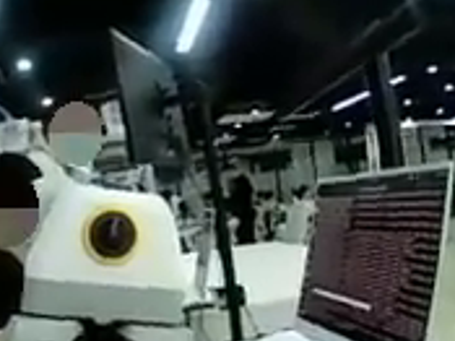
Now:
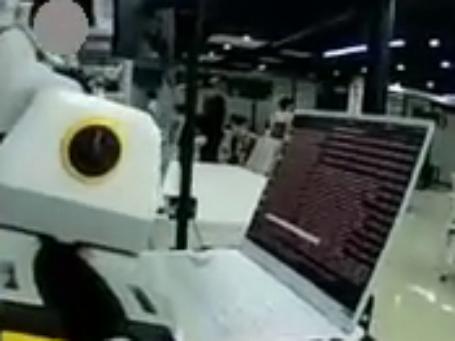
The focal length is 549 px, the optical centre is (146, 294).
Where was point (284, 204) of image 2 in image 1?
[329, 276]
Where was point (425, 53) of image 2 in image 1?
[426, 81]
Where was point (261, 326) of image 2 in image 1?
out of view
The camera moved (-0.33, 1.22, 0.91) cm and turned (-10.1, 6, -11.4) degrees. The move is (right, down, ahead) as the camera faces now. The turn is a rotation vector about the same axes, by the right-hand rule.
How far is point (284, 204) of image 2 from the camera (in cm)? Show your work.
Match in image 1: (329, 276)
Lens distortion: too large to triangulate
Estimated depth ≈ 77.2 cm
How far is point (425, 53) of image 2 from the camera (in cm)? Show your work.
Match in image 1: (426, 81)
Lens distortion: too large to triangulate
Estimated depth ≈ 485.9 cm
